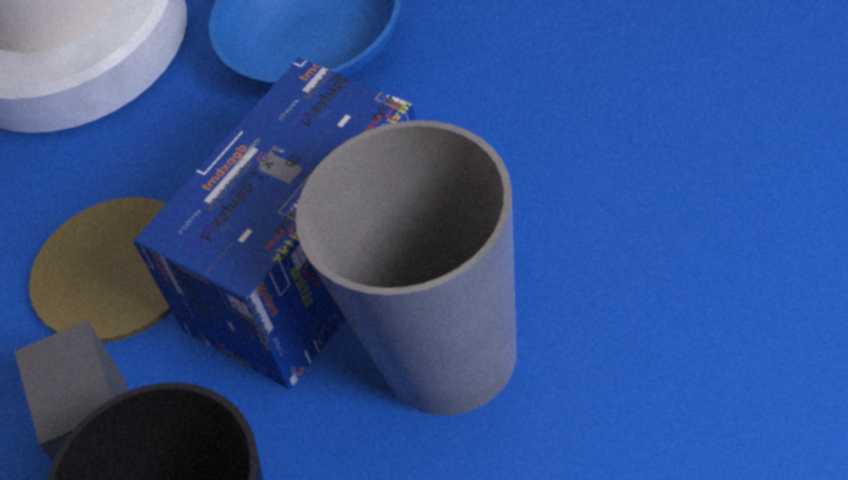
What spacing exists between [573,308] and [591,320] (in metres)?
0.011

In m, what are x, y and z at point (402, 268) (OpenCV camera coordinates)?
(-0.009, 0.013, 0.661)

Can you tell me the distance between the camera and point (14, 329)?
0.725 m

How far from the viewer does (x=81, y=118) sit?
791mm

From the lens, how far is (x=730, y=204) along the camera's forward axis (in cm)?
69.3

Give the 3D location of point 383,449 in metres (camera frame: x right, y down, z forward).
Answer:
(-0.018, 0.091, 0.648)

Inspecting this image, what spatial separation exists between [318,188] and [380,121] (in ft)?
0.243

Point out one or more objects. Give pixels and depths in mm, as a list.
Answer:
- coaster (99, 272): 731 mm
- box (248, 228): 640 mm

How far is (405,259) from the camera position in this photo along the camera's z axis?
658 millimetres

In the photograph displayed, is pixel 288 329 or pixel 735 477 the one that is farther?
pixel 288 329

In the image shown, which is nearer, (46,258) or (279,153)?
(279,153)

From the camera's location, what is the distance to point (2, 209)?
773mm

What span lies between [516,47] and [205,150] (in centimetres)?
16.9

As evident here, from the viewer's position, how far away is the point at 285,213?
2.104ft

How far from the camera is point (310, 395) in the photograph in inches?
26.44

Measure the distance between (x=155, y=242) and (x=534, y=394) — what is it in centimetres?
17.7

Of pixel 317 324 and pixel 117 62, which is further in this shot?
pixel 117 62

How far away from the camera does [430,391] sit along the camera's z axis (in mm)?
631
